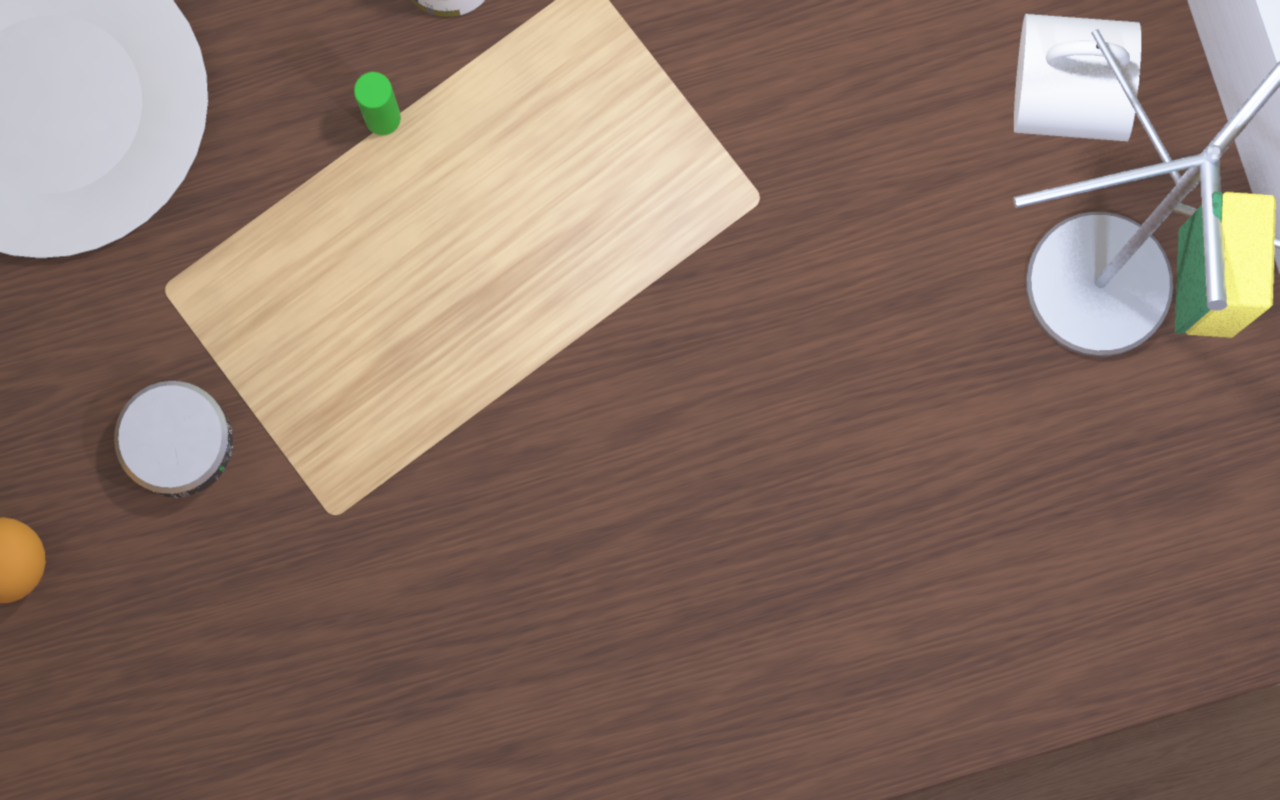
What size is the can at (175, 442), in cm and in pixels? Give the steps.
True size ~ 8.8 cm
Edges: (131, 398), (214, 480)
Size in pixels = sqrt((214 - 131)**2 + (480 - 398)**2) = 117 px
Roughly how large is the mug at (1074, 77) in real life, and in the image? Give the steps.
True size ~ 7.9 cm
Edges: (1017, 73), (1138, 82)
Size in pixels = sqrt((1138 - 1017)**2 + (82 - 73)**2) = 121 px
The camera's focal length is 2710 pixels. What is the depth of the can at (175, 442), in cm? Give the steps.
Distance = focal length * true size / size in pixels = 2710 * 8.8 / 117 = 203.8 cm
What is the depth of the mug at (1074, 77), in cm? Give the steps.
Distance = focal length * true size / size in pixels = 2710 * 7.9 / 121 = 176.9 cm
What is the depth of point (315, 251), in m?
2.08
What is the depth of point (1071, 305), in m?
2.06
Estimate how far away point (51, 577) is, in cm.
204.5
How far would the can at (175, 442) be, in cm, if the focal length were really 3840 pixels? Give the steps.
Distance = focal length * true size / size in pixels = 3840 * 8.8 / 117 = 288.8 cm
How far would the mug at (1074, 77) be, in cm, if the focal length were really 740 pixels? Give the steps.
Distance = focal length * true size / size in pixels = 740 * 7.9 / 121 = 48.3 cm
